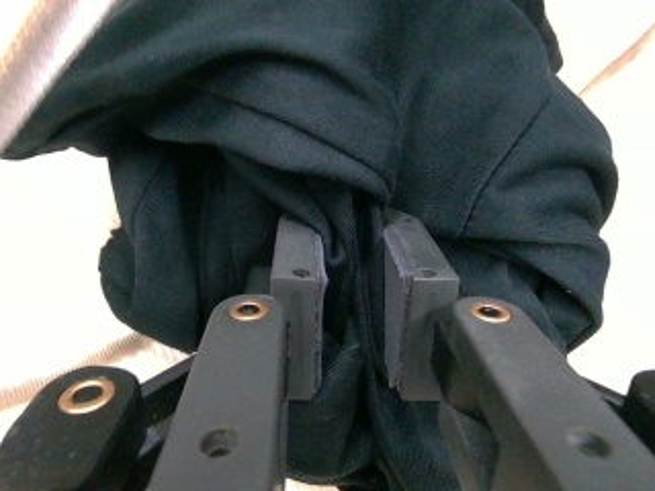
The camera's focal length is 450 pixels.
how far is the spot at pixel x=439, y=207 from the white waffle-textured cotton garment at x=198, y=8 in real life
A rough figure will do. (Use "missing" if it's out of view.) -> missing
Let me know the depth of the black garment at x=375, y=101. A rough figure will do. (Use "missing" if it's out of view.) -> 9 cm
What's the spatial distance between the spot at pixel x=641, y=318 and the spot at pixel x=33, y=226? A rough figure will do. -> 23 cm
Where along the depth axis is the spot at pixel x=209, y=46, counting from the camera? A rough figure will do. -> 8 cm
